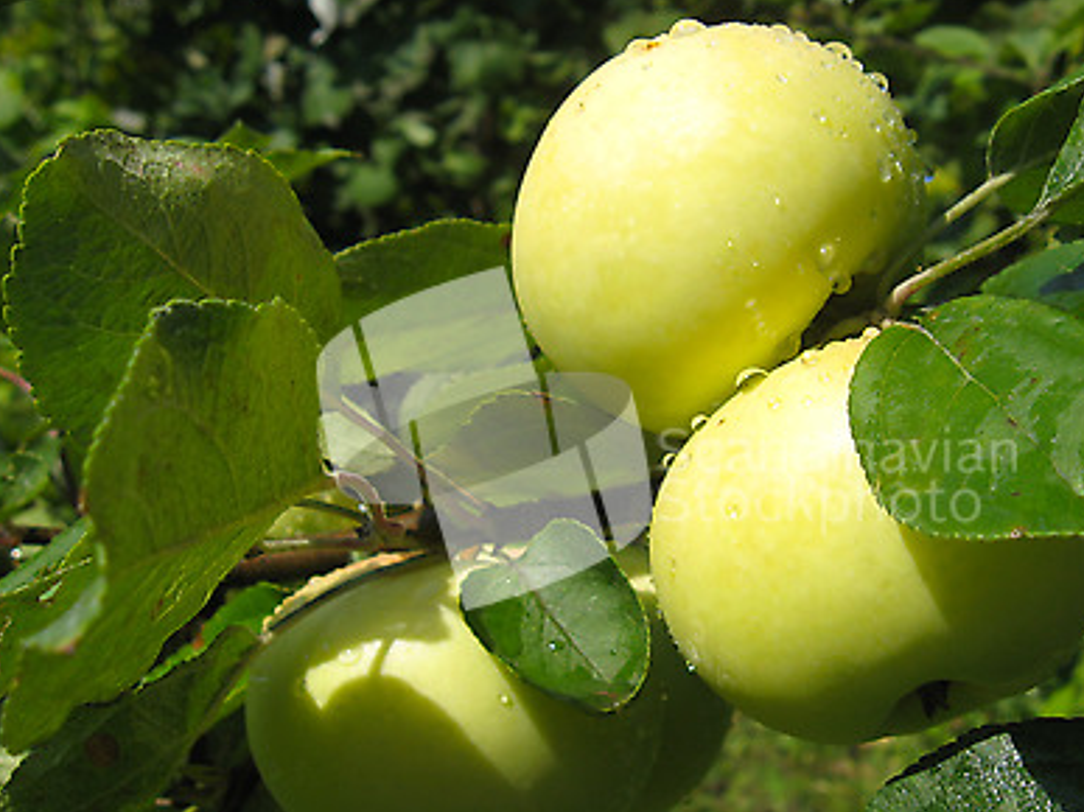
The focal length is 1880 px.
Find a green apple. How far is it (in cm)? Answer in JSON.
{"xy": [847, 578], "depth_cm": 27.5}
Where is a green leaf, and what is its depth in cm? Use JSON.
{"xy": [177, 494], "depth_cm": 25.7}
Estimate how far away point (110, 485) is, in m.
0.239
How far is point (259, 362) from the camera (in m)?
0.275
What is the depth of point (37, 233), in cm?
29.7
